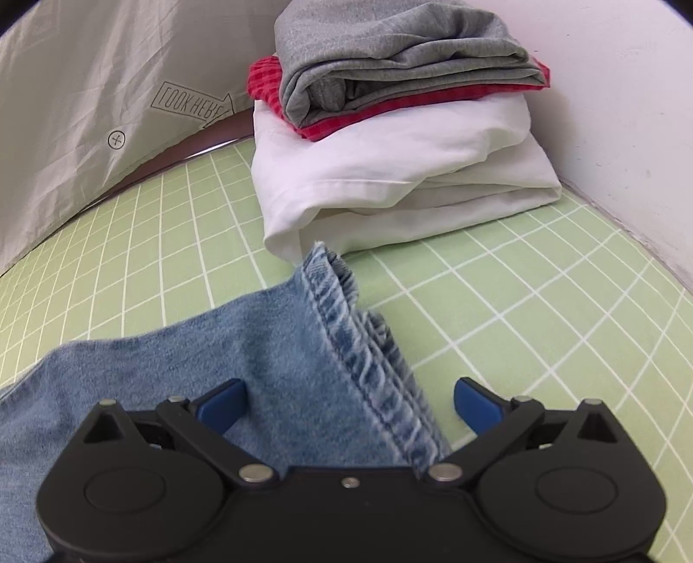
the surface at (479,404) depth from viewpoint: 0.11 metres
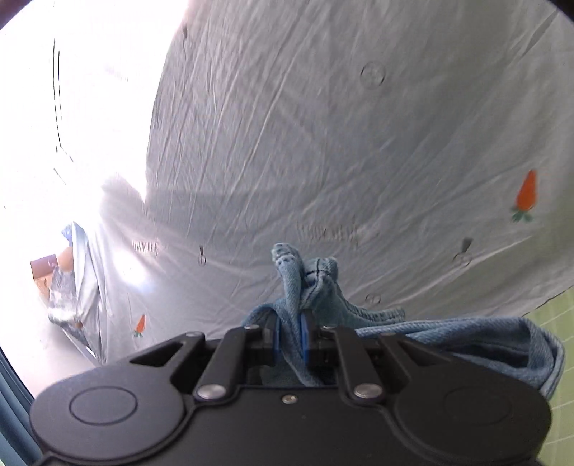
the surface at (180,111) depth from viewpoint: 0.41 metres
